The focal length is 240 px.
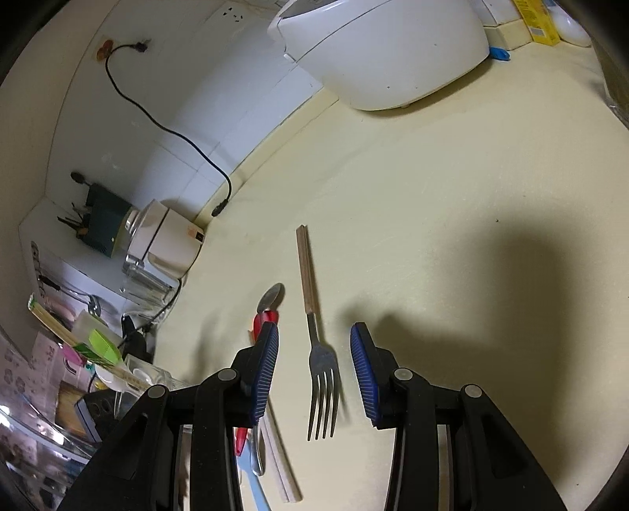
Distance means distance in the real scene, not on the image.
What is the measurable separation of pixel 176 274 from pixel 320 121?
0.510 meters

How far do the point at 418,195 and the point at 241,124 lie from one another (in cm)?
48.7

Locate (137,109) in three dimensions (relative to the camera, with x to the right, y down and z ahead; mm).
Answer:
(-430, -393, 382)

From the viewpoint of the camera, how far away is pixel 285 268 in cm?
25.9

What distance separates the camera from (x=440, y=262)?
13.4cm

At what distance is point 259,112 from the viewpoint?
46.5 cm

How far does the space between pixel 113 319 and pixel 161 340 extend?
433mm

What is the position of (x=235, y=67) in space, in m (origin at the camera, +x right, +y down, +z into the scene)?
(-0.165, -0.438, 0.371)

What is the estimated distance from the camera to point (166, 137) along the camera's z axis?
1.518 ft

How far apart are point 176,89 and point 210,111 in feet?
0.366

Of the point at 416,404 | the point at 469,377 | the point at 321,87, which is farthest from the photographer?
the point at 321,87

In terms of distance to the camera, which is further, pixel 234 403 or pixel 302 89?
pixel 302 89

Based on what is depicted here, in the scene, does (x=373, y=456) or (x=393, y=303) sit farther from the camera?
(x=393, y=303)

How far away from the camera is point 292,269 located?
9.74 inches

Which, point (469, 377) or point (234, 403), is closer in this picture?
point (234, 403)

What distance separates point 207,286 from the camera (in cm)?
42.8

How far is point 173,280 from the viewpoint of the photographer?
544mm

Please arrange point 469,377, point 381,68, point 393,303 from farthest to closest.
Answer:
point 381,68, point 393,303, point 469,377

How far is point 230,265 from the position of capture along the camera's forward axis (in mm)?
386

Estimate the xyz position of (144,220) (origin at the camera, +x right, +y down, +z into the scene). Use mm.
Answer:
(-403, -117, 479)

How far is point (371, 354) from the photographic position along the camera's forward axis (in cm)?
9.0

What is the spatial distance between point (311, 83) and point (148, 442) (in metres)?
0.599

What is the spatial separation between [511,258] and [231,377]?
0.146 metres
